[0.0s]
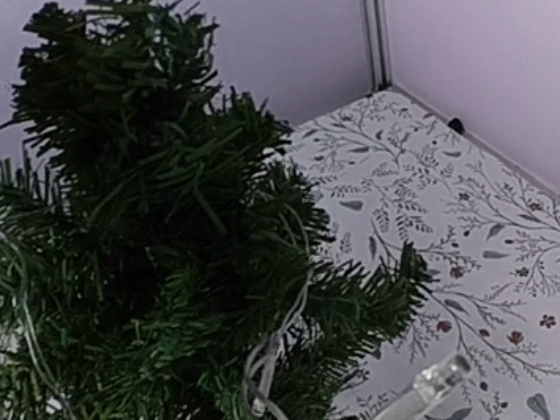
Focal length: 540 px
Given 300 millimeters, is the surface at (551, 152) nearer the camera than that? nope
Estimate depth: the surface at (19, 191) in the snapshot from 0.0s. ~240 millimeters
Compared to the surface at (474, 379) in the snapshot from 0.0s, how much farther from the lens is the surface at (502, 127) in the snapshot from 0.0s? ~229 millimeters
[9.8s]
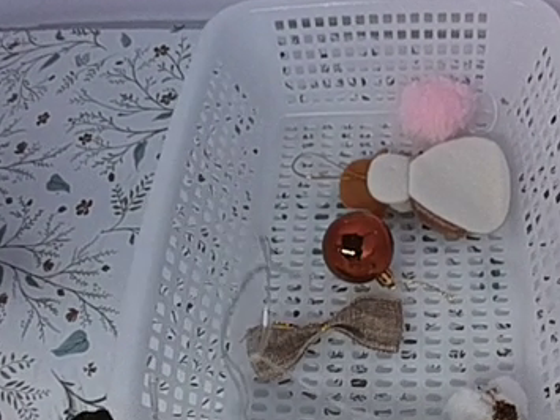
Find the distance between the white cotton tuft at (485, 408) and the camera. ~278 millimeters
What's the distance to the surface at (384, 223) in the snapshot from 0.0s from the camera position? ~651 millimeters
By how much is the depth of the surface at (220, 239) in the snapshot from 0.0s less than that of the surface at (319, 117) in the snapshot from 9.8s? 232 millimeters
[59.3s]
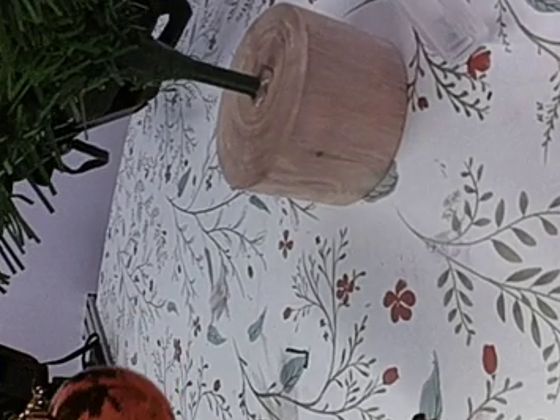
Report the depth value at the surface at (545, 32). ~151 millimeters
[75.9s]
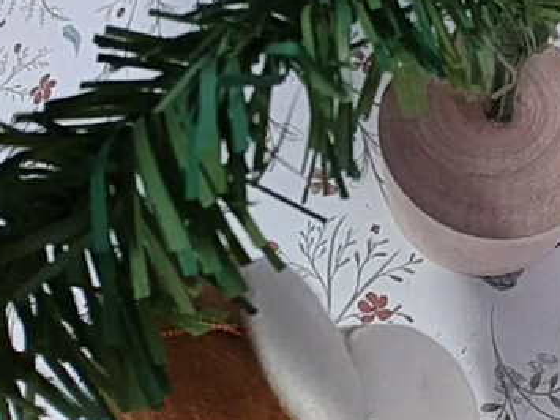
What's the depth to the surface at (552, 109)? ~162 millimeters
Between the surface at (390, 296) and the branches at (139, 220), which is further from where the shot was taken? the surface at (390, 296)
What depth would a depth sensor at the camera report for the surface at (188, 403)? ~65 millimeters
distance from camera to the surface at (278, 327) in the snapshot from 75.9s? ~73 millimeters
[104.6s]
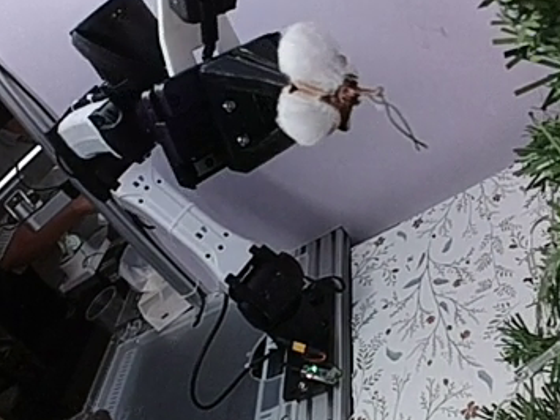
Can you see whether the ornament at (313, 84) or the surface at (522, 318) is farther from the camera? the surface at (522, 318)
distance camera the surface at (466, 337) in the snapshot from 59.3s ~168 millimeters
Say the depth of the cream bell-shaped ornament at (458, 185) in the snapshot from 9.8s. ~366 millimeters
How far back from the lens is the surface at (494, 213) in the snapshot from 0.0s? ~622 millimeters
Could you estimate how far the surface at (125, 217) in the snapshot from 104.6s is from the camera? ~883 millimeters
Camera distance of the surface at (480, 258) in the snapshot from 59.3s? ~168 millimeters
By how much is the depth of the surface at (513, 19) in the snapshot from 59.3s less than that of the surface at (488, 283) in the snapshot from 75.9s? 31 millimeters
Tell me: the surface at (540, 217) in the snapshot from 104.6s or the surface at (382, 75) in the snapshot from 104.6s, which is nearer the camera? the surface at (540, 217) in the snapshot from 104.6s
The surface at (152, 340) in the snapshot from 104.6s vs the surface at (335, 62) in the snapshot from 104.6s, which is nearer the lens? the surface at (335, 62) in the snapshot from 104.6s
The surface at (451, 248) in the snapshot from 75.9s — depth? ~176 millimeters
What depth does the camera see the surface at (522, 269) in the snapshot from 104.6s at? ~564 millimeters
